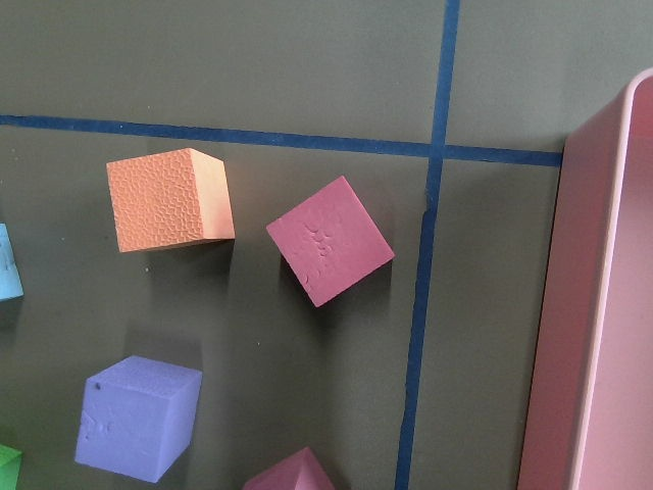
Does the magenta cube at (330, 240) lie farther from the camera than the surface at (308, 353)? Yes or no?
No

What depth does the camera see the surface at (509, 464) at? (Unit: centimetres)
I'd estimate 34.5 cm.

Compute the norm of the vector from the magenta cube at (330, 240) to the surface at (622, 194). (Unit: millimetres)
My estimate is 209 mm.

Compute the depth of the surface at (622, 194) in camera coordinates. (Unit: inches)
Somewhere near 12.9 in.

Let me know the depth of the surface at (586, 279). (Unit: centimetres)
Depth: 26.3 cm.

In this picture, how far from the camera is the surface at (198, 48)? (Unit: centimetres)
Estimated at 36.2 cm.

